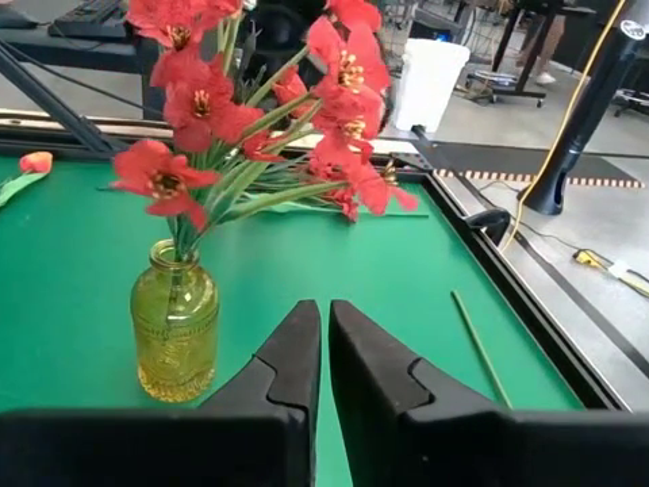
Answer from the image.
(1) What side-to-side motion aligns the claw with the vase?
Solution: 0.084 m to the left
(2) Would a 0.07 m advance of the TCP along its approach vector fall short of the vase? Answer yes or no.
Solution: Yes
